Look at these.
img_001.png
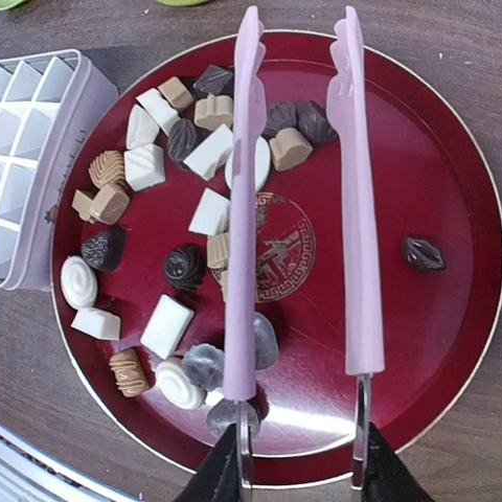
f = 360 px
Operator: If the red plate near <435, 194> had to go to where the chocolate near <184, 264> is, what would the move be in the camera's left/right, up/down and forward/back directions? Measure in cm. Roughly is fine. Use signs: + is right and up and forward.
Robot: -16, -4, -1
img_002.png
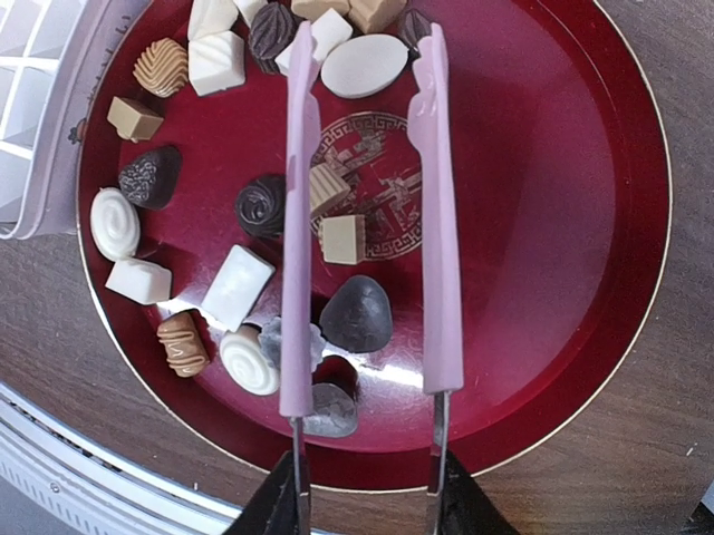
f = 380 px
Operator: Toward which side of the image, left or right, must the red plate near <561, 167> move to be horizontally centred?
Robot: left
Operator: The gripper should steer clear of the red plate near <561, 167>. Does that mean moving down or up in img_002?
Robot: down
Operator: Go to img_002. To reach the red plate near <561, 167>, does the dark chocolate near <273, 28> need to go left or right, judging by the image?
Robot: right
